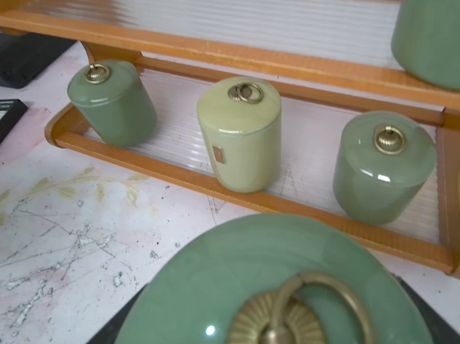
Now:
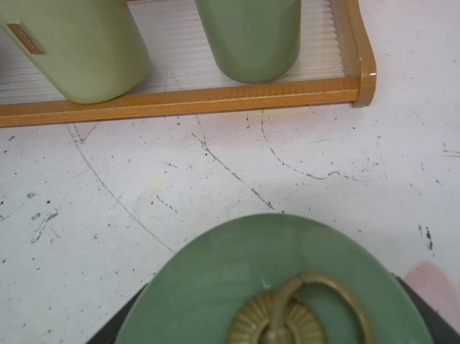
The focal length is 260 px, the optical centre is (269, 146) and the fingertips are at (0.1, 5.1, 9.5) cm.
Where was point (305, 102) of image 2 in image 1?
[402, 256]
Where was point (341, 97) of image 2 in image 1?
[436, 266]
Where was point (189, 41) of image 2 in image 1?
[310, 144]
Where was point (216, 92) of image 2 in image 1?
[329, 217]
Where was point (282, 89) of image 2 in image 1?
[386, 238]
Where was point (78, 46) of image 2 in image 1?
[246, 165]
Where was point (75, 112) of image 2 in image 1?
[221, 194]
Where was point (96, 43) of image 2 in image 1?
[256, 164]
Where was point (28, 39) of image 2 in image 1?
[219, 156]
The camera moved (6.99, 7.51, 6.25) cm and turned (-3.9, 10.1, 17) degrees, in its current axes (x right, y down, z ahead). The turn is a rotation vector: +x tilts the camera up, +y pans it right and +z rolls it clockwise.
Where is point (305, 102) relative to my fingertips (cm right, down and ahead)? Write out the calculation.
Match in image 1: (402, 256)
Lens distortion: small, but non-square pixels can throw off triangulation
Estimated depth ≈ 19.6 cm
Right of the camera ≈ 2.7 cm
Down from the camera ≈ -3.1 cm
From the fingertips = (right, down, depth) - fingertips = (2.7, -3.1, 19.6) - (0.1, 5.1, 9.5) = (2.6, -8.2, 10.1) cm
Between the fingers? no
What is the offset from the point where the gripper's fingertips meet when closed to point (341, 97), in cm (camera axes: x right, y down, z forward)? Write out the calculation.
Match in image 1: (436, 266)
Lens distortion: small, but non-square pixels can throw off triangulation
Estimated depth ≈ 19.3 cm
Right of the camera ≈ 5.3 cm
Down from the camera ≈ -3.4 cm
From the fingertips = (right, down, depth) - fingertips = (5.3, -3.4, 19.3) - (0.1, 5.1, 9.5) = (5.2, -8.5, 9.8) cm
Between the fingers? no
